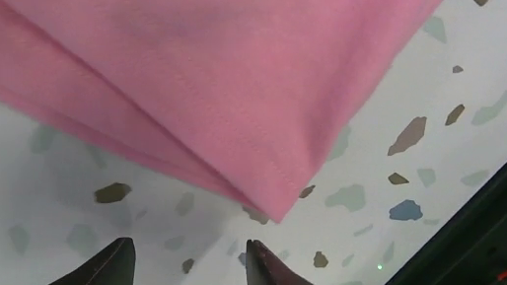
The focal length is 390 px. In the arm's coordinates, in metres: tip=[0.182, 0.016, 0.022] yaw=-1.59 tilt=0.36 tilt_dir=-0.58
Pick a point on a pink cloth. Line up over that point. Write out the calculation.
Pink cloth: pixel (216, 63)
Going straight down, the gripper lands at: (183, 221)
Gap right in the image: about 0.013 m
Gap up in the image: about 0.065 m
Image right, in the arm's axes = (cos(yaw), sin(yaw)) = (cos(-1.59), sin(-1.59)) = (-0.019, -1.000)
Image up, in the arm's axes = (-sin(yaw), cos(yaw)) = (1.000, -0.019)
Move = gap right * image right + gap up * image up = 0.013 * (-0.019, -1.000) + 0.065 * (1.000, -0.019) = (0.065, -0.014) m
New position = tip + move = (0.182, 0.016) + (0.065, -0.014) = (0.247, 0.002) m
Length of the move = sqrt(0.065^2 + (-0.014)^2) = 0.066 m
Already lined up (within 0.02 m)? 0.066 >= 0.02, so no
